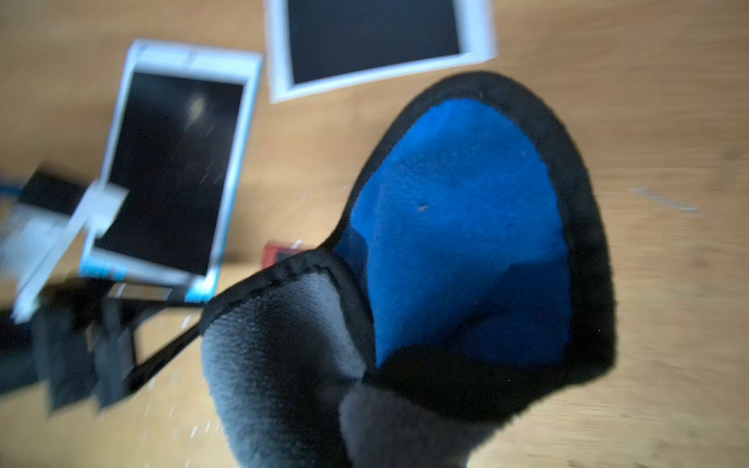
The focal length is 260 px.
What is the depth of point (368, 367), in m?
0.079
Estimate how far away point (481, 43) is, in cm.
28.7
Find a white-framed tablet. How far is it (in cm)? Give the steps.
Pixel: (373, 36)
Endpoints: (266, 52), (495, 33)
Apparent span = √((495 - 266)² + (52 - 33)²) = 230 px
Real span ≈ 26.5 cm
Depth = focal length × real span / apparent span = 260 × 26.5 / 230 = 30.0 cm
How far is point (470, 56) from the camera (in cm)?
28.8
